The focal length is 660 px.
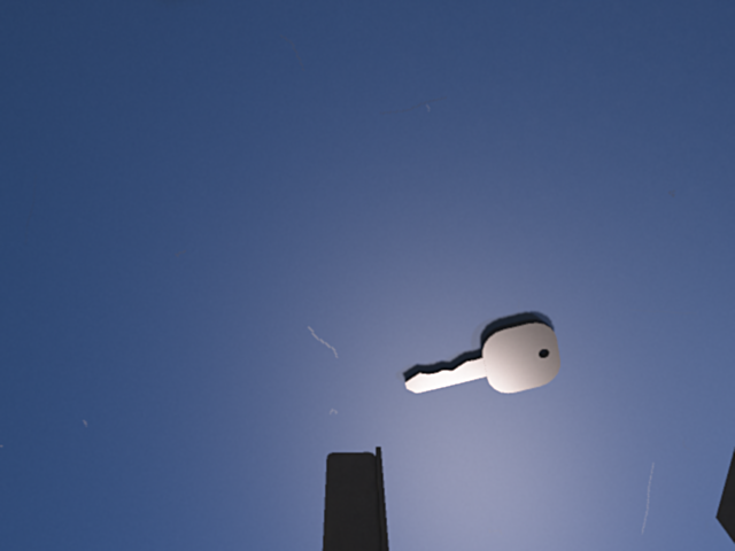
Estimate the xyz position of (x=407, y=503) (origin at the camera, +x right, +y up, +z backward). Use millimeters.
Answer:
(16, -92, -266)

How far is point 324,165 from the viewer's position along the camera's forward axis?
0.685 ft

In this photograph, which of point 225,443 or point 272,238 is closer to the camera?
point 272,238

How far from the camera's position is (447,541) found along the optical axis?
0.903 feet

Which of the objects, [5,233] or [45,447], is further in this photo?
[45,447]

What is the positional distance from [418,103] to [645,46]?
70 millimetres

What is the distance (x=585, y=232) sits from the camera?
222 mm

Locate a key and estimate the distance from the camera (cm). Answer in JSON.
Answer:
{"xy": [502, 361], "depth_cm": 23.7}

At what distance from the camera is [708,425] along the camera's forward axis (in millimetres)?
257

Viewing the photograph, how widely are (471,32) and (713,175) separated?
0.308ft

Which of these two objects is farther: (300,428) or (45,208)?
(300,428)

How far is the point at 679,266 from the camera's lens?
229 mm

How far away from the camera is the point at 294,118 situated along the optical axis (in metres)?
0.203

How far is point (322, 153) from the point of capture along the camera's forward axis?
207 mm

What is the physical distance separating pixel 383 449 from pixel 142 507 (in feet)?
0.324

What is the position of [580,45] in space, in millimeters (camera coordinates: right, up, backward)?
(64, 69, -198)

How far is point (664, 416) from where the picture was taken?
25.4 centimetres

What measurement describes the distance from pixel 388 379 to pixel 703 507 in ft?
0.486
